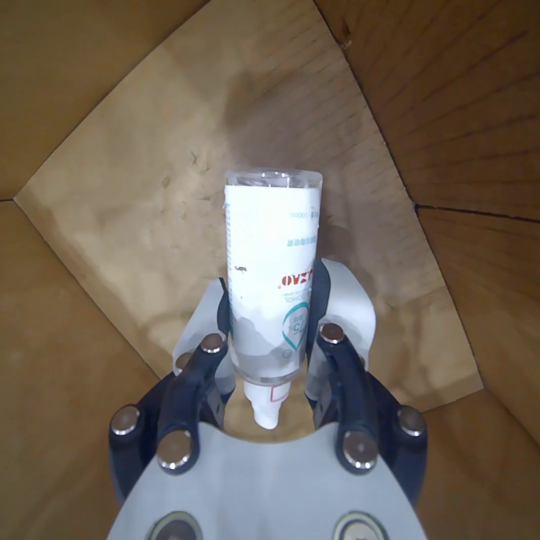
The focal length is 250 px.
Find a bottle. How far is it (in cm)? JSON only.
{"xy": [272, 207], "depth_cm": 9.0}
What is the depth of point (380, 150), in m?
0.132
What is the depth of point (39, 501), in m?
0.103
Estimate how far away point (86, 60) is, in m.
0.099
